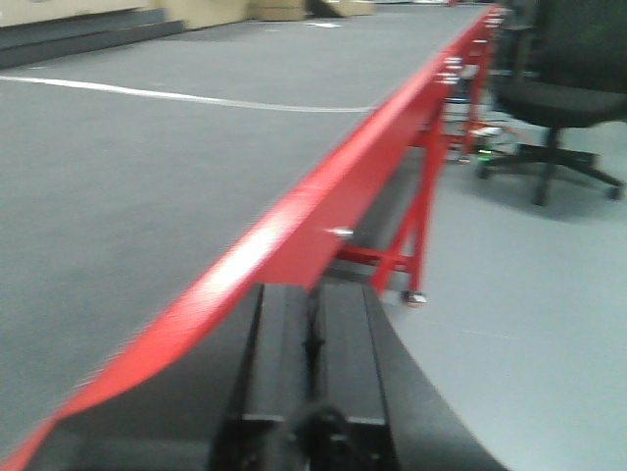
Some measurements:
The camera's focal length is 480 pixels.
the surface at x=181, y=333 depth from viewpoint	29.4 centimeters
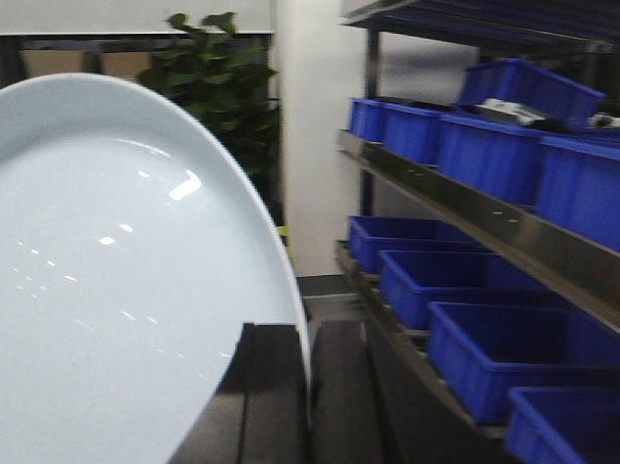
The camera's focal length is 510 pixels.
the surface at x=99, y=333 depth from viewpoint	18.0 centimeters
